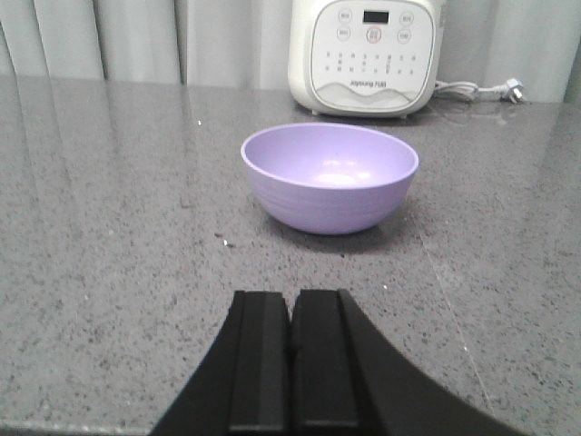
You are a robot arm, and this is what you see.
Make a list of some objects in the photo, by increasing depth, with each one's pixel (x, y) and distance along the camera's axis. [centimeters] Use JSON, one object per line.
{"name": "purple plastic bowl", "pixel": [311, 177], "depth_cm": 39.5}
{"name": "white rice cooker", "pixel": [375, 58], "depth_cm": 55.8}
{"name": "white power cord", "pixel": [511, 90], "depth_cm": 73.7}

